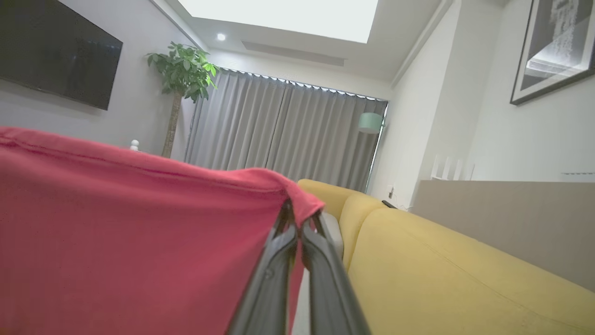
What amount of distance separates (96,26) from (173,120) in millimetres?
1235

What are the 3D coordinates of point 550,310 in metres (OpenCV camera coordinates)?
(0.324, 0.160, 0.273)

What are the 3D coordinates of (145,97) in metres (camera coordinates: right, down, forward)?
(-1.853, -1.080, 2.733)

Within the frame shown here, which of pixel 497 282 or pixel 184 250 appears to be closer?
pixel 184 250

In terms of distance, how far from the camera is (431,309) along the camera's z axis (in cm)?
42.4

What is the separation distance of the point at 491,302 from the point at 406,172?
5.045ft

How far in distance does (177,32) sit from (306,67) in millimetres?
1810

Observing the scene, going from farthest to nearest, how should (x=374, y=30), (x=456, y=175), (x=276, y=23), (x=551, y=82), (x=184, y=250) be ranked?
(x=276, y=23) → (x=374, y=30) → (x=456, y=175) → (x=551, y=82) → (x=184, y=250)

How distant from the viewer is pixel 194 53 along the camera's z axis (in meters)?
2.909

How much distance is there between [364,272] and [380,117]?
233.2 centimetres

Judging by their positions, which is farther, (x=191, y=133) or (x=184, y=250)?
(x=191, y=133)

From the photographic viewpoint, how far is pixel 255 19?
8.782ft

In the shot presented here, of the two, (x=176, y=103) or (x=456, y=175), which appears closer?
(x=456, y=175)

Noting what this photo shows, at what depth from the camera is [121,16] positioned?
2206 mm

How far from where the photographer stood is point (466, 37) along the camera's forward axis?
143.5 cm

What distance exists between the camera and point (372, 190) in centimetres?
288.1

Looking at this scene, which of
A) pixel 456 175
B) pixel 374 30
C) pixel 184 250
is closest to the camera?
pixel 184 250

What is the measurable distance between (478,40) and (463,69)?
21.2 centimetres

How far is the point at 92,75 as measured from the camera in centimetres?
201.5

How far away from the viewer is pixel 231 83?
11.987 feet

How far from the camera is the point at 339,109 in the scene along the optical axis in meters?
3.431

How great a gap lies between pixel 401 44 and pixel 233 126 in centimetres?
254.5

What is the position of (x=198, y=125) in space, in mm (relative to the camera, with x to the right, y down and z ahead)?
(-1623, -991, 3730)
